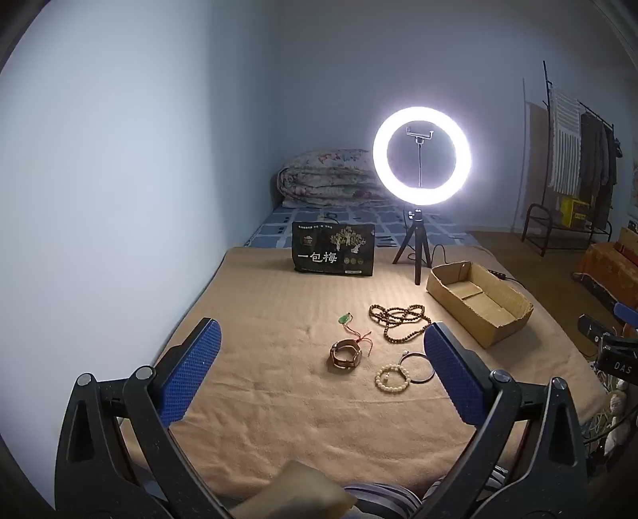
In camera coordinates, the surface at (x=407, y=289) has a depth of 624 millimetres.
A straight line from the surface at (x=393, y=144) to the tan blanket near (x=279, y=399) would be 619 millimetres long.
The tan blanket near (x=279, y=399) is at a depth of 345 millimetres.
